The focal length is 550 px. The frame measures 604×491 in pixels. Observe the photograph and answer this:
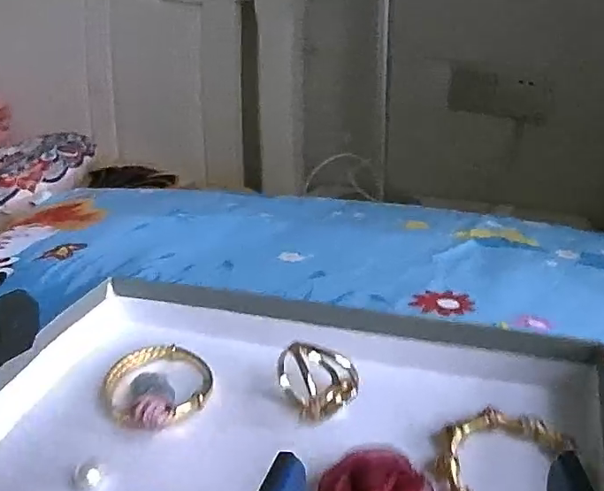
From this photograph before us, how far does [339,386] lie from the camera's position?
0.244 metres

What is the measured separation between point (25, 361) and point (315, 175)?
804mm

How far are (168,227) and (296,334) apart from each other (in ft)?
0.752

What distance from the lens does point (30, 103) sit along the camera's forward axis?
1243mm

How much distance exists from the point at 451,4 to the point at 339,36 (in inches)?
8.04

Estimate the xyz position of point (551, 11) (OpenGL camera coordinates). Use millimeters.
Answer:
(384, 404, -780)

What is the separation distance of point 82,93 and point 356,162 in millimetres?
689

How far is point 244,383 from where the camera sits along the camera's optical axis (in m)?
0.275

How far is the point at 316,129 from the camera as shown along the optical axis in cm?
100.9

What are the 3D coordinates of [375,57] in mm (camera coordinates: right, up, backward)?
(116, 334, -923)

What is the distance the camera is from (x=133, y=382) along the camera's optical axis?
26.5 centimetres

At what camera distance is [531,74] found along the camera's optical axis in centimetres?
83.4

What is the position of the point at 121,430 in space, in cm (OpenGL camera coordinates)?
(-9.3, -8.6, -24.9)

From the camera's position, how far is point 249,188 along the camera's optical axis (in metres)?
1.072

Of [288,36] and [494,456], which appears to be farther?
[288,36]

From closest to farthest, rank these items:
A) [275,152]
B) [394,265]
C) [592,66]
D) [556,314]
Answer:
[556,314] < [394,265] < [592,66] < [275,152]

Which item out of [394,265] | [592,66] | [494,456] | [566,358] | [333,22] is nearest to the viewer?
[494,456]

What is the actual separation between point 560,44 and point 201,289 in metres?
0.767

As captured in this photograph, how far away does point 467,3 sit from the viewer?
2.731ft

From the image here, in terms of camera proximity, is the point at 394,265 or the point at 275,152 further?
the point at 275,152

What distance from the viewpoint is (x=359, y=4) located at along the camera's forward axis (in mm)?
900

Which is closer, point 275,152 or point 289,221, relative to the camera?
point 289,221

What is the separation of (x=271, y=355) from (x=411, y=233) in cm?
19.6
